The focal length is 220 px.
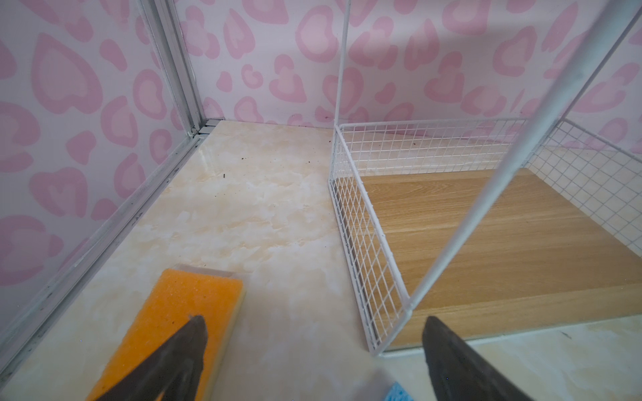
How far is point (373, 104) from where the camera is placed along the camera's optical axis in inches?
16.63

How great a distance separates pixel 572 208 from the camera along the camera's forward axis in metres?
0.268

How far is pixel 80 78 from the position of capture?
0.868ft

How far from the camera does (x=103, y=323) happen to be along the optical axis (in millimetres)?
185

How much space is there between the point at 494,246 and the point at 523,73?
322mm

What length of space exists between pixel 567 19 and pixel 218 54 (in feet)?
1.767

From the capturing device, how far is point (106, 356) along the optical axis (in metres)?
0.169

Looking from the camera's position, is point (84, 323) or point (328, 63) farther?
point (328, 63)

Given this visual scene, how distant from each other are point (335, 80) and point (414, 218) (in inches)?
10.86

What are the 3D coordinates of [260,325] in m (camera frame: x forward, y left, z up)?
(0.187, 0.043, -0.097)

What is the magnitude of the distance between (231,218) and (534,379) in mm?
299

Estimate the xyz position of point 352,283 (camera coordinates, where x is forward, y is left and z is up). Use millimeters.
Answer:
(214, -37, -74)

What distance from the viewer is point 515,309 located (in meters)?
0.189

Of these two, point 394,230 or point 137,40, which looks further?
point 137,40

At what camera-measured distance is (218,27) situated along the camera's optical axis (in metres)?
0.368

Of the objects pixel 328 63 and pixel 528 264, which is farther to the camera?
pixel 328 63

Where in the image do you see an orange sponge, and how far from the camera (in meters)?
[187,305], 0.177 meters

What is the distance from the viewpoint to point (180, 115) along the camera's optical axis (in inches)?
16.90
